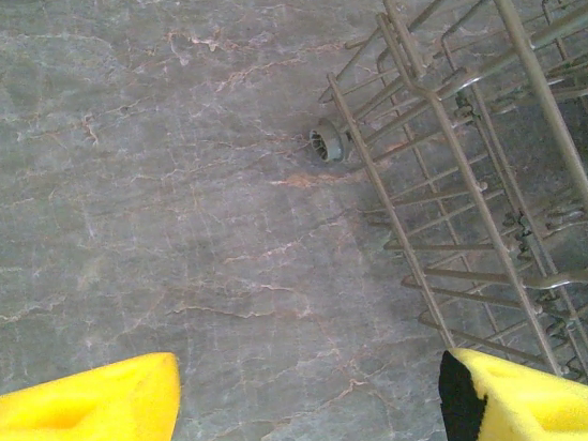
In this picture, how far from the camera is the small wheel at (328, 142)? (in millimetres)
About 299 mm.
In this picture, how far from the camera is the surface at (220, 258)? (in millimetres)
About 312 mm.
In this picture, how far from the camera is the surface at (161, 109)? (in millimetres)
About 311 mm.
